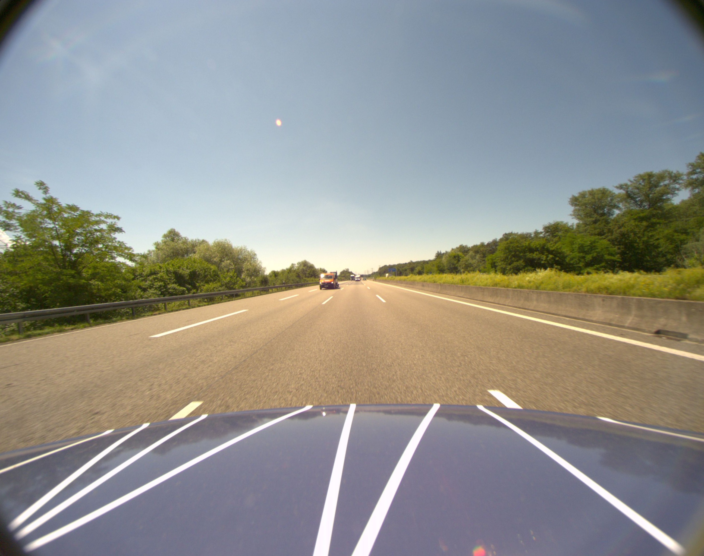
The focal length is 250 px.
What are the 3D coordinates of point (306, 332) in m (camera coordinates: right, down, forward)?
(-1.46, 1.60, 7.71)

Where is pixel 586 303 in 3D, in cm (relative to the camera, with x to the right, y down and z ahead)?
(723, 70, 766)

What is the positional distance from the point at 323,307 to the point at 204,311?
22.2 feet

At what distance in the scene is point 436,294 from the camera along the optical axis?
69.4ft

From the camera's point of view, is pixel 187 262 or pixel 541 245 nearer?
pixel 187 262

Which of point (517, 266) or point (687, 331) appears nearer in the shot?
point (687, 331)

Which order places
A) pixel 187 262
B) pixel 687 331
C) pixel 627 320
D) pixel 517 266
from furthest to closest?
pixel 517 266, pixel 187 262, pixel 627 320, pixel 687 331

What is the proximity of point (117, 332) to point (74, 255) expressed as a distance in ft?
23.4

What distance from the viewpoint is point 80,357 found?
581cm

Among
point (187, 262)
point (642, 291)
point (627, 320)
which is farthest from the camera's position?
point (187, 262)

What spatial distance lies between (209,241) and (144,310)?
3615cm

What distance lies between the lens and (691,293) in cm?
666

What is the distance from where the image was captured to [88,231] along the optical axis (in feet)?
38.4

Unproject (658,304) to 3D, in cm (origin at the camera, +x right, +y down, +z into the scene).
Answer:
(741, 57, 600)

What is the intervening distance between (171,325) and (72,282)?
196 inches

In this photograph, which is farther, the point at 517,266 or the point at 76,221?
the point at 517,266

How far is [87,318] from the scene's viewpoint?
9864 mm

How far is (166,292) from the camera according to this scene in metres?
18.4

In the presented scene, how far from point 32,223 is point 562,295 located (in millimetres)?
21293

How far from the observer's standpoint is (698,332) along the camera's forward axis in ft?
16.8

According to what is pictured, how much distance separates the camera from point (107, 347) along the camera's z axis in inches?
263

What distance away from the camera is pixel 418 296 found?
19.0 meters

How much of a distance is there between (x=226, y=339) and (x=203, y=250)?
35.7m
